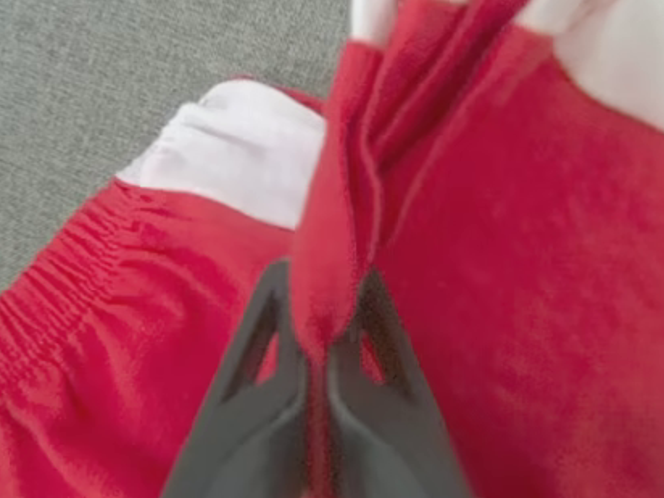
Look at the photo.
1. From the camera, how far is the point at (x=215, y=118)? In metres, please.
About 0.162 metres.
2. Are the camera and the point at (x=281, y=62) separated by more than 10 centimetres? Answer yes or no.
yes
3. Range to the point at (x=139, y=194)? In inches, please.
Its depth is about 6.4 inches.
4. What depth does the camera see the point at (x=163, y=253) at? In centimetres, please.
It's roughly 15.5 centimetres from the lens.
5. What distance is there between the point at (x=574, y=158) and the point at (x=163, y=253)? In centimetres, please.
Close to 8.1 centimetres.
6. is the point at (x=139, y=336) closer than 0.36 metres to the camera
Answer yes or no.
yes
